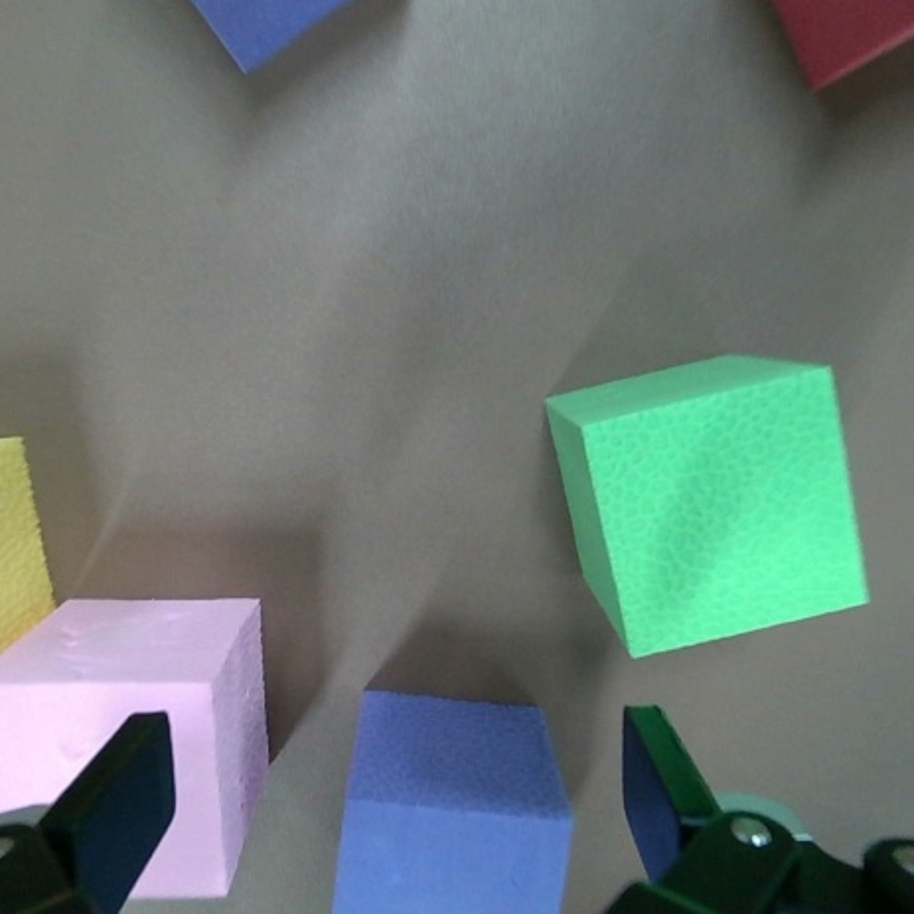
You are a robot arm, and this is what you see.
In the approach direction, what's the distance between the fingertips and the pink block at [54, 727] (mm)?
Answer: 24 mm
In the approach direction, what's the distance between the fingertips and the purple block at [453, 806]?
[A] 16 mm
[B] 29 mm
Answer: [B] 29 mm
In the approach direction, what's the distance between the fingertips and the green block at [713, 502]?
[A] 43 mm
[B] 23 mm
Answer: [B] 23 mm
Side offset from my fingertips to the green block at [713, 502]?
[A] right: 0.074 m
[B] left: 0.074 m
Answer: [A] right: 0.074 m
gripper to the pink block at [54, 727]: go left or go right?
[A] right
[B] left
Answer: [B] left
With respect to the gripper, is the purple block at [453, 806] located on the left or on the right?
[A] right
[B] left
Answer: [A] right
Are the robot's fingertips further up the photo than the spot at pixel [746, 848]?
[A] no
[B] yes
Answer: [B] yes
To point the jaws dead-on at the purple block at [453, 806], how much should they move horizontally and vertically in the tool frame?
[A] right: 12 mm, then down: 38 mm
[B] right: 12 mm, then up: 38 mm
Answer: [A] right: 12 mm, then down: 38 mm
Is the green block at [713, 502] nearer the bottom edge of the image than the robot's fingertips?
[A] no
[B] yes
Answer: [A] no
